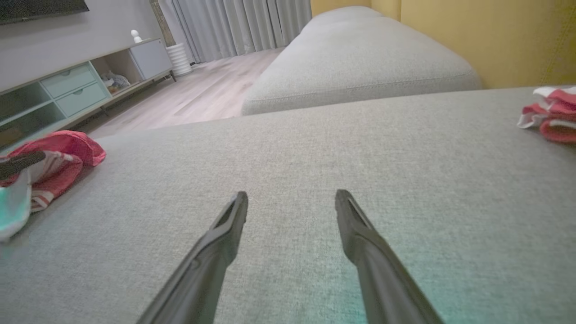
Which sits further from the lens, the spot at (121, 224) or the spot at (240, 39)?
the spot at (240, 39)
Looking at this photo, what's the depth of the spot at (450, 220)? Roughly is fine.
~129 millimeters
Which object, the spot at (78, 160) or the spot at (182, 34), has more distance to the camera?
the spot at (182, 34)
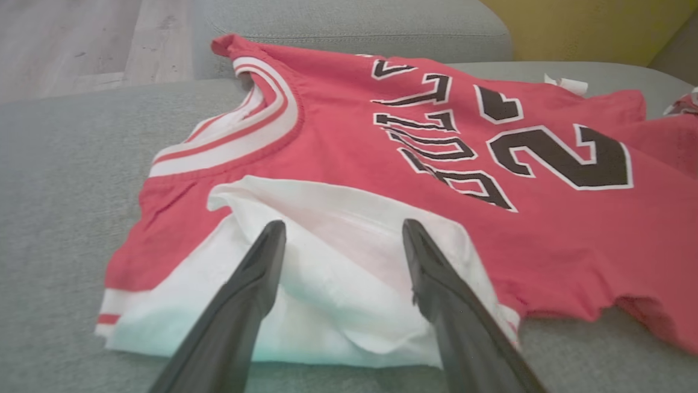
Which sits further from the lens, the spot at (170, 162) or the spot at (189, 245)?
the spot at (170, 162)
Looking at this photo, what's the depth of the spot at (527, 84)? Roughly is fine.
~269 millimeters
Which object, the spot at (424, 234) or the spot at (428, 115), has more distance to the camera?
the spot at (428, 115)
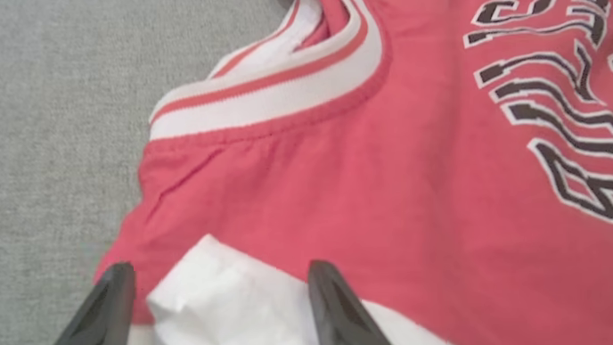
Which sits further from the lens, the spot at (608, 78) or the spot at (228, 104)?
the spot at (608, 78)
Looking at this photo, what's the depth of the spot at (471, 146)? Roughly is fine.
~162 millimeters
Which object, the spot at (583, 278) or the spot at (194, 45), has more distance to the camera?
the spot at (194, 45)
